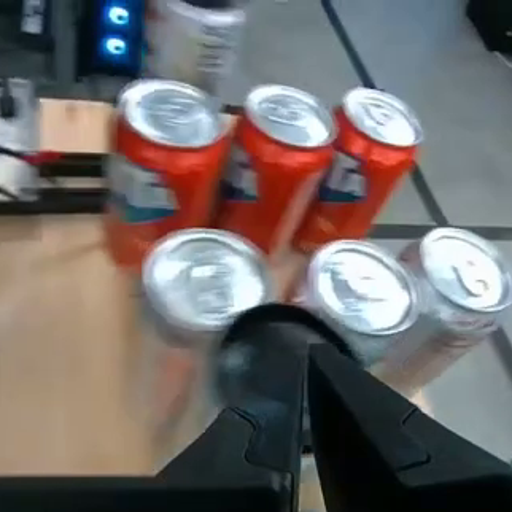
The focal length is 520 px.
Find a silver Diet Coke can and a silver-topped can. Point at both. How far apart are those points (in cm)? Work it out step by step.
Silver Diet Coke can: pixel (207, 280), depth: about 22.3 cm
Silver-topped can: pixel (355, 287), depth: about 24.3 cm
Gap across the image: about 6.7 cm
Depth gap = 24.3 - 22.3 = 2.0 cm
Distance = sqrt(gap across the image^2 + depth gap^2) = sqrt(6.7^2 + 2.0^2) = 7.0 cm
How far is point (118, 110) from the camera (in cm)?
27.2
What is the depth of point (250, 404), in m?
0.076
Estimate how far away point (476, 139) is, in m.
2.467
